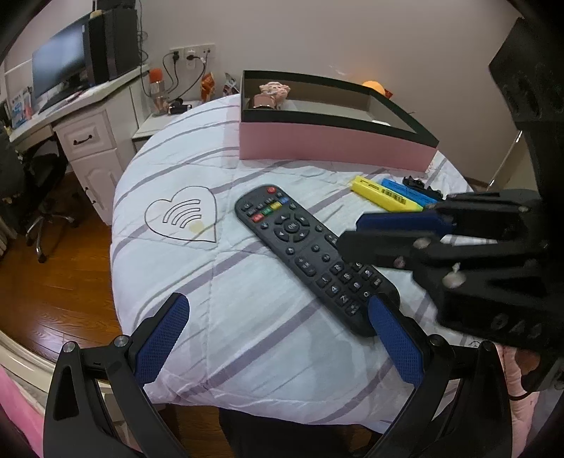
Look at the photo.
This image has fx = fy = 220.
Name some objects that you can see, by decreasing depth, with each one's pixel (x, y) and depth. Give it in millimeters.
1. orange round object: [374, 85]; 903 mm
2. white desk: [153, 124]; 837 mm
3. bottle with orange cap: [159, 95]; 814 mm
4. orange round object: [155, 74]; 712 mm
5. pink figurine: [280, 91]; 278 mm
6. pink box: [321, 118]; 206 mm
7. yellow highlighter: [384, 197]; 202 mm
8. black remote control: [301, 241]; 156 mm
9. black plastic part: [308, 252]; 151 mm

